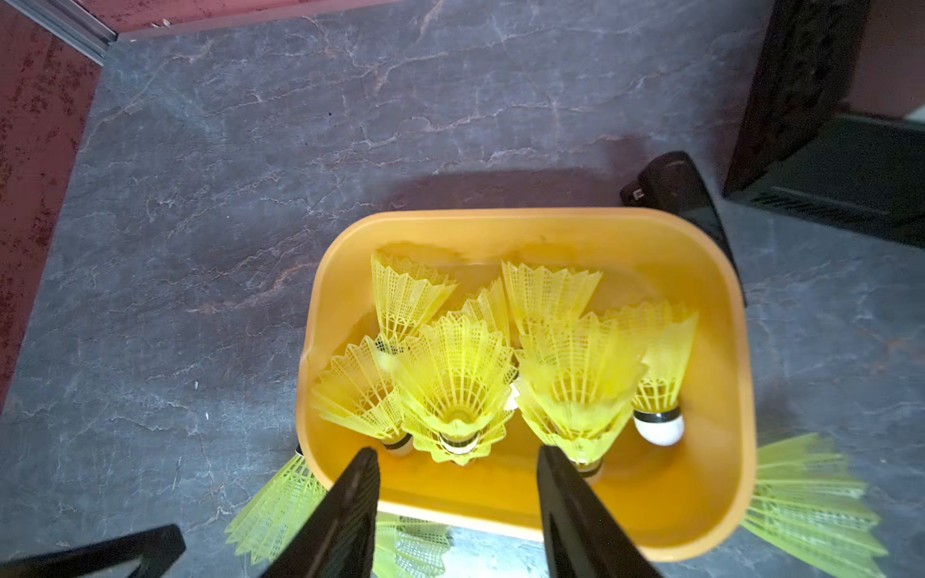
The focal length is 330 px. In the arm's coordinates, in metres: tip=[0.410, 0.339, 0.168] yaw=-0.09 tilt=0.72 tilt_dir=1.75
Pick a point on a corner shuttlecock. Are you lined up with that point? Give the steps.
Corner shuttlecock: at (454, 372)
Going straight down, the gripper lands at: (491, 422)
Error right in the picture ≈ -0.022 m
Error up in the picture ≈ 0.023 m
Picture right, in the arm's axes = (cos(yaw), sin(yaw)) = (cos(-0.09), sin(-0.09)) = (0.996, -0.090)
Picture up, in the arm's axes = (-sin(yaw), cos(yaw)) = (0.090, 0.996)
Move = error right * picture right + error up * picture up = -0.022 * (0.996, -0.090) + 0.023 * (0.090, 0.996) = (-0.020, 0.025) m
Target = tip + move = (0.410, 0.339) + (-0.020, 0.025) = (0.390, 0.364) m
Length of the move = sqrt((-0.020)^2 + 0.025^2) = 0.032 m
Lined up (within 0.02 m)? 0.032 >= 0.02, so no
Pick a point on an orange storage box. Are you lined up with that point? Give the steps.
Orange storage box: at (676, 494)
Going straight down, the gripper lands at: (491, 422)
Error right in the picture ≈ 0.096 m
Error up in the picture ≈ -0.038 m
Picture right, in the arm's axes = (cos(yaw), sin(yaw)) = (cos(-0.09), sin(-0.09)) = (0.996, -0.090)
Picture up, in the arm's axes = (-sin(yaw), cos(yaw)) = (0.090, 0.996)
Move = error right * picture right + error up * picture up = 0.096 * (0.996, -0.090) + (-0.038) * (0.090, 0.996) = (0.092, -0.046) m
Target = tip + move = (0.410, 0.339) + (0.092, -0.046) = (0.502, 0.293) m
Length of the move = sqrt(0.092^2 + (-0.046)^2) = 0.103 m
Lined up (within 0.02 m)? 0.103 >= 0.02, so no
